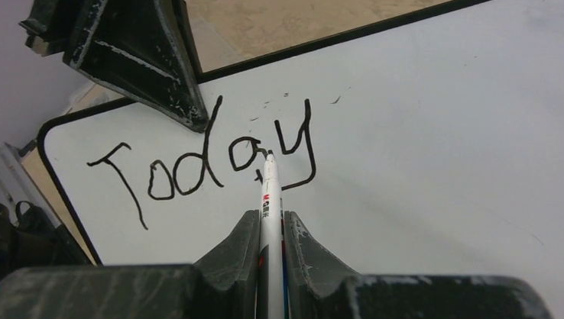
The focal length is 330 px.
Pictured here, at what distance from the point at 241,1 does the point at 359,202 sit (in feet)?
1.65

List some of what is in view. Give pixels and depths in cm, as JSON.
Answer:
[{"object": "white marker", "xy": [268, 189], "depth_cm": 15.0}, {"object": "lettering", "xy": [200, 169], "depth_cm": 23.0}]

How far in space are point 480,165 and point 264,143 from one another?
0.445ft

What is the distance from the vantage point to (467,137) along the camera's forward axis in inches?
7.89

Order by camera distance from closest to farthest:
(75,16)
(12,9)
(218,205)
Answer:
(75,16) → (218,205) → (12,9)

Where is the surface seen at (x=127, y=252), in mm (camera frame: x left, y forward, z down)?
(125, 263, 75)

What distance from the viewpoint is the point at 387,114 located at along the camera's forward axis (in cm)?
20.2

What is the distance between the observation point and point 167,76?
198 millimetres

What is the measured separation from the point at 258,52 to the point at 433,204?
0.40 meters

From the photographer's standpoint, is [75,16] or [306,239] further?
[75,16]

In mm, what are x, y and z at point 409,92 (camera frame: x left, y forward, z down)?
(-75, 197, -39)

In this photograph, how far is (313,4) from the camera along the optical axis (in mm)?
541

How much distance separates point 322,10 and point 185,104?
0.40 metres

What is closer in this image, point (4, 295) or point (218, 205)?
point (4, 295)

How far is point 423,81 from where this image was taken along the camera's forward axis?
0.19 meters

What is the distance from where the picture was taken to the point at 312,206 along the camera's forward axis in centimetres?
23.0

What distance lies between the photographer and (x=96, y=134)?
0.23 meters

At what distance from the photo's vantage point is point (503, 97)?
0.625 ft
